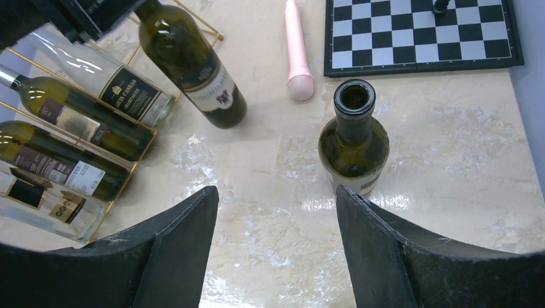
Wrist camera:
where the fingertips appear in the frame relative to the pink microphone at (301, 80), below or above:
below
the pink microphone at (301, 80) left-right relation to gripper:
right
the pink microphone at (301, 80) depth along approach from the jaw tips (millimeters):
356
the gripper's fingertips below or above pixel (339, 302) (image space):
above
